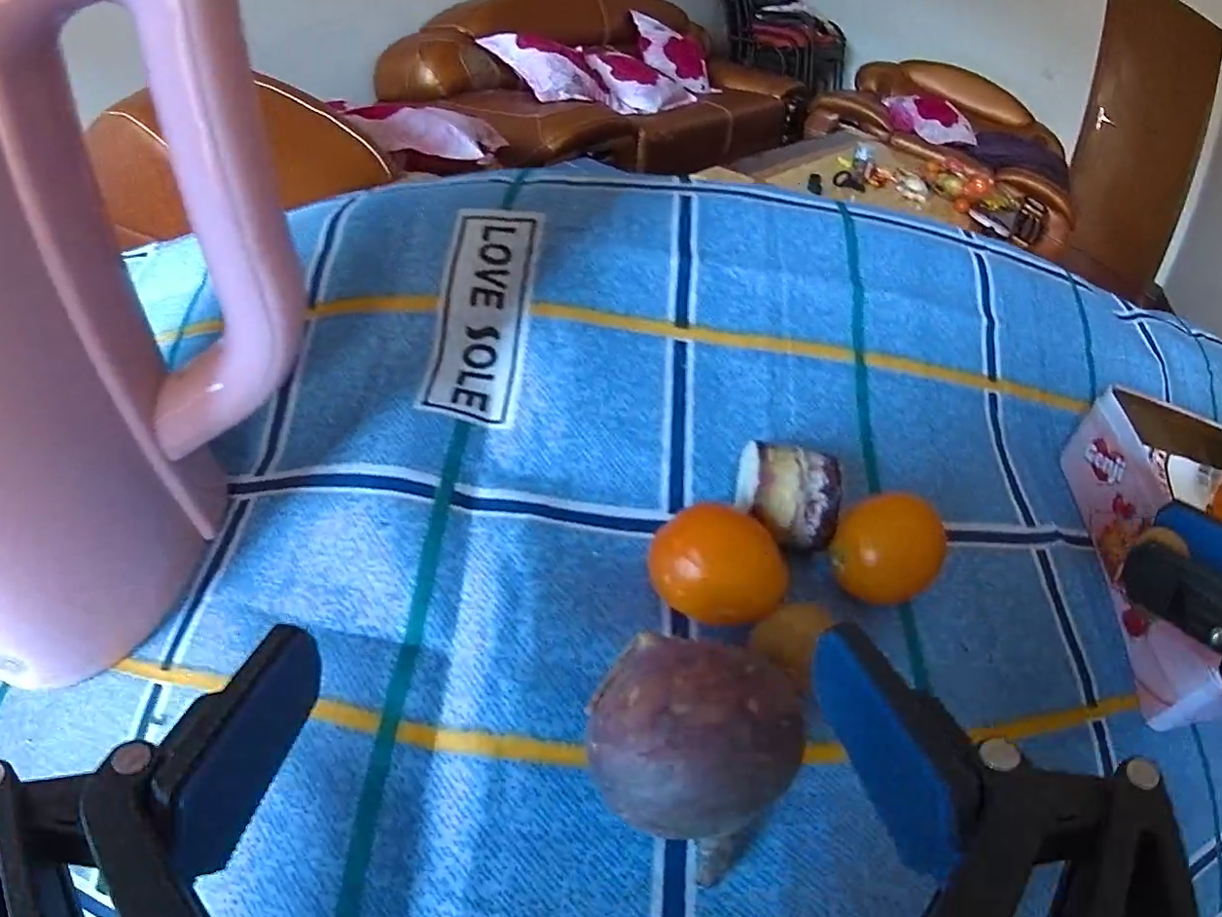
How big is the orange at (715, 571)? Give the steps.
True size: about 3.2 cm
Edges: (693, 617), (744, 513)
Size in pixels = sqrt((744 - 693)^2 + (617 - 513)^2) = 116 px
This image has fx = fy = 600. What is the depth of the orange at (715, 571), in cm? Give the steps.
Distance from the camera = focal length * true size / size in pixels = 600 * 3.2 / 116 = 16.6 cm
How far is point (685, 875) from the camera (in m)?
0.119
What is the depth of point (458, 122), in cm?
115.3
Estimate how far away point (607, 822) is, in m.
0.129
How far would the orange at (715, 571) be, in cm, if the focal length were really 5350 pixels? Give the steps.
Distance from the camera = focal length * true size / size in pixels = 5350 * 3.2 / 116 = 147.6 cm
